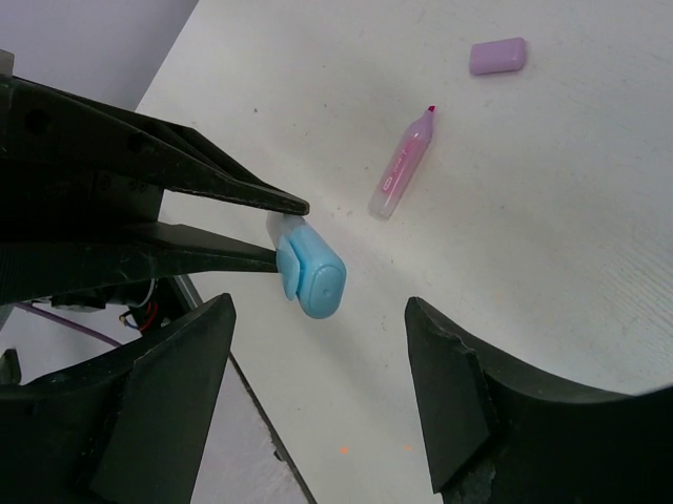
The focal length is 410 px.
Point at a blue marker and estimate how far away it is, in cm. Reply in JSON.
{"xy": [311, 270], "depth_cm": 13.7}
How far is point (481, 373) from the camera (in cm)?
7.9
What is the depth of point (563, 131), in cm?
29.9
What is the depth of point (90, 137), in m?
0.14
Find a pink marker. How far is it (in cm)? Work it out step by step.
Location: (416, 137)
Endpoints: (376, 216), (433, 106)
Apparent span = √((433 − 376)² + (216 − 106)²) = 124 px
Actual span ≈ 10.6 cm
Distance from the camera = focal length × actual span / apparent span = 410 × 10.6 / 124 = 35.0 cm
